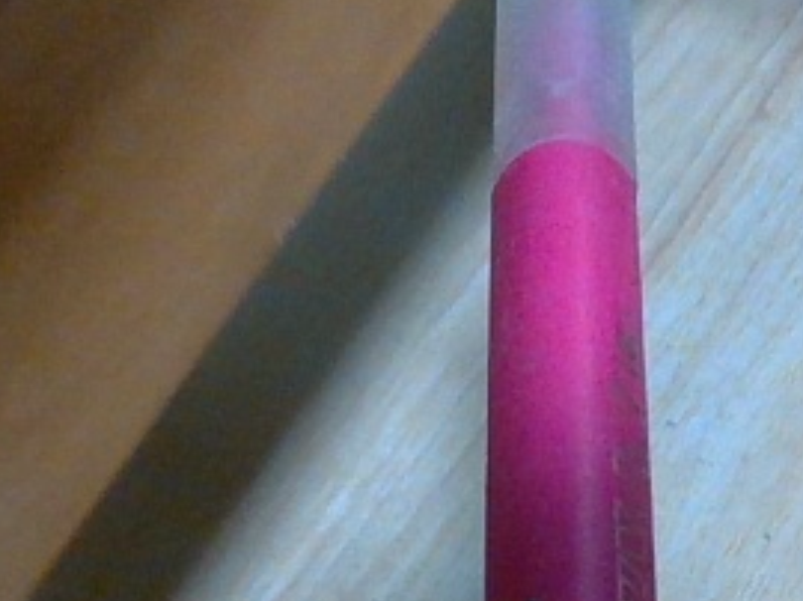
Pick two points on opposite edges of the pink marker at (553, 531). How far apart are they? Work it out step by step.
Actual size ≈ 1.4 cm
Opposite edges: (489, 531), (649, 531)
Apparent size = 649 − 489 = 160 px
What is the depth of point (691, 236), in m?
0.280
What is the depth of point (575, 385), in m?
0.107
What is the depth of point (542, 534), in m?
0.099
